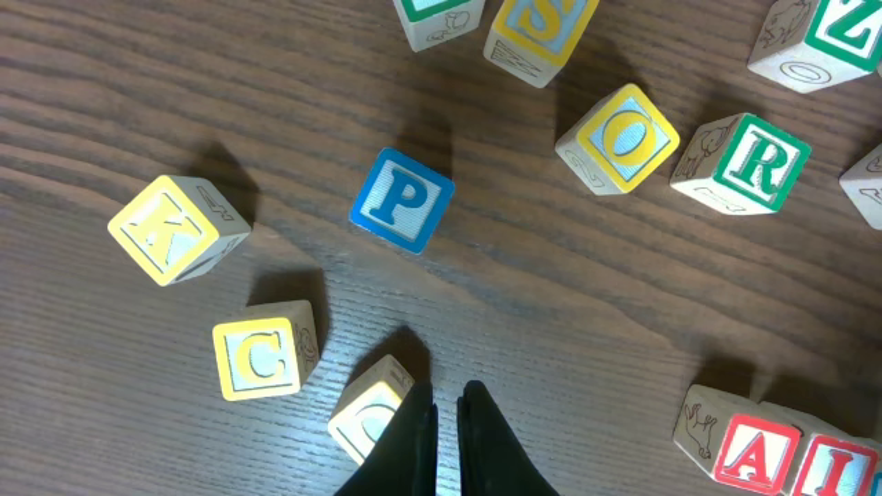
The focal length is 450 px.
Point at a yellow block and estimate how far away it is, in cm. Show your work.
Pixel: (370, 411)
Edges: (340, 446), (396, 359)
Span in the image = √((396 - 340)² + (446 - 359)²) = 103 px
Actual span ≈ 4.0 cm
Distance = focal length × actual span / span in the image = 450 × 4.0 / 103 = 17.5 cm
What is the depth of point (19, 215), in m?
0.189
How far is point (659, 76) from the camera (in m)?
0.191
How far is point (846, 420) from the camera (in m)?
0.208
